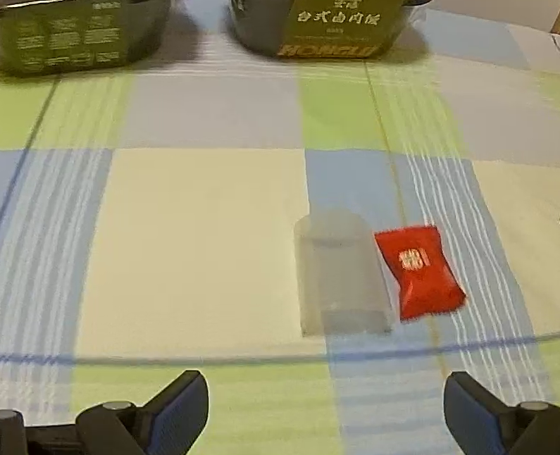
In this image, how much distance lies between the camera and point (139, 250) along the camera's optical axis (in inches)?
12.45

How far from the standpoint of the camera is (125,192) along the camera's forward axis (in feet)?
1.128

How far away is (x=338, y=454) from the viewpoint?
0.252 metres

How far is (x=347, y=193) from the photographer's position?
0.372 m

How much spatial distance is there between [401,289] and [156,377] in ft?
0.513

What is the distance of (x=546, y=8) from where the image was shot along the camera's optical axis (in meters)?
0.653

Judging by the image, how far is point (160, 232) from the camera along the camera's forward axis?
0.328 metres

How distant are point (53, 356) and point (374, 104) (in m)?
0.328

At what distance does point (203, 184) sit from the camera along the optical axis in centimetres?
35.7

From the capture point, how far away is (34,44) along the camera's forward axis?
0.372 m

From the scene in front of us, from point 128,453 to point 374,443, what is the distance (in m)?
0.207

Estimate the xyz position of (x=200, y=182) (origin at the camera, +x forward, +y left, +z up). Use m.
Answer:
(0.359, 0.055, 0.032)

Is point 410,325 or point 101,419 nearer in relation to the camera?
point 101,419

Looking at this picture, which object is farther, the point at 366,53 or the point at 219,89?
the point at 366,53

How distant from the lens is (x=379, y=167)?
0.393 meters

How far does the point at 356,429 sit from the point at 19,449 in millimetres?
215

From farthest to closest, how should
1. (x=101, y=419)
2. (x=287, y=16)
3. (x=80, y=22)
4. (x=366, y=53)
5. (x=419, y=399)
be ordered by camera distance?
(x=366, y=53) > (x=287, y=16) > (x=80, y=22) > (x=419, y=399) > (x=101, y=419)

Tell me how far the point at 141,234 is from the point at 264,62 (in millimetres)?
220

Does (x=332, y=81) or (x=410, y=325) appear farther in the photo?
(x=332, y=81)

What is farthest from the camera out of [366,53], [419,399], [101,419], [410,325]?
[366,53]

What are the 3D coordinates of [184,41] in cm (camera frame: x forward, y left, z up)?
(46.9, 9.3, 17.6)

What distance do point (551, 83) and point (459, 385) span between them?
53.5 centimetres

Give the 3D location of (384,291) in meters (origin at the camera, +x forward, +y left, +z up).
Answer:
(0.322, -0.065, -0.040)
